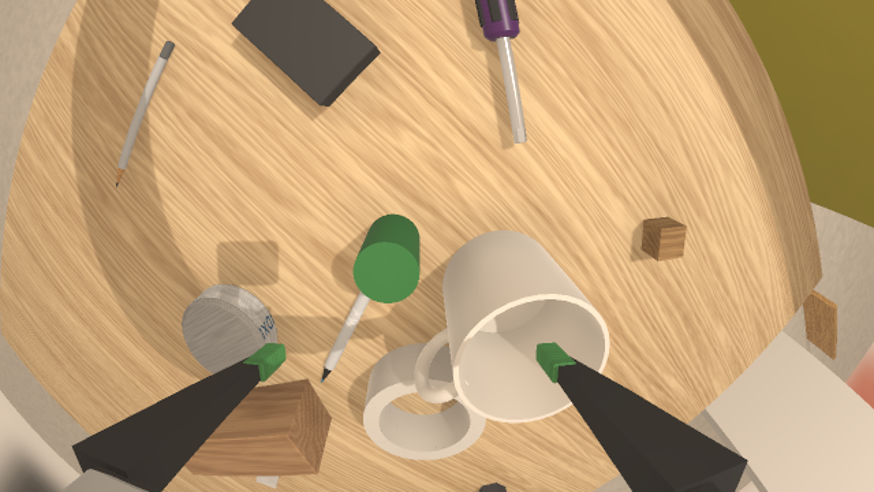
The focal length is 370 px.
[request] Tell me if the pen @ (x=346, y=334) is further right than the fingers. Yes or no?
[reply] No
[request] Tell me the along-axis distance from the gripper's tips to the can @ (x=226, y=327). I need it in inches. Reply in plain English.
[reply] Only counting the approach direction, the can @ (x=226, y=327) is forward of the fingertip plane by 4.3 in.
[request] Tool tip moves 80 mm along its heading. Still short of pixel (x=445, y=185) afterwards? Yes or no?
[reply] Yes
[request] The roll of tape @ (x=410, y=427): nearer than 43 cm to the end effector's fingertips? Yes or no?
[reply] Yes
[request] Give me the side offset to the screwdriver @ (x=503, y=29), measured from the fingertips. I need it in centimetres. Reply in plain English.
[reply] Lining my fingers up with the screwdriver @ (x=503, y=29) takes a sideways move of 5.5 cm right.
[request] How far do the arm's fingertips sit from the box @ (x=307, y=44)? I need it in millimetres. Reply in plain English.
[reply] The box @ (x=307, y=44) lies roughly 193 mm from the fingertips.
